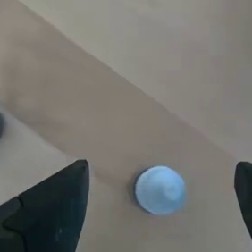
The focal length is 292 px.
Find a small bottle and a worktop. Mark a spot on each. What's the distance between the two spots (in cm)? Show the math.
Small bottle: pixel (160, 189), depth: about 13.5 cm
Worktop: pixel (120, 59), depth: about 15.2 cm
Difference across the image: about 6.8 cm
Depth difference = 15.2 - 13.5 = 1.7 cm
Total distance = sqrt(difference across the image^2 + depth difference^2) = sqrt(6.8^2 + 1.7^2) = 7.0 cm
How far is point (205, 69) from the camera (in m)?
0.157
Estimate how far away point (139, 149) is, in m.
0.145
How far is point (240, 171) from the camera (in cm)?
10.3
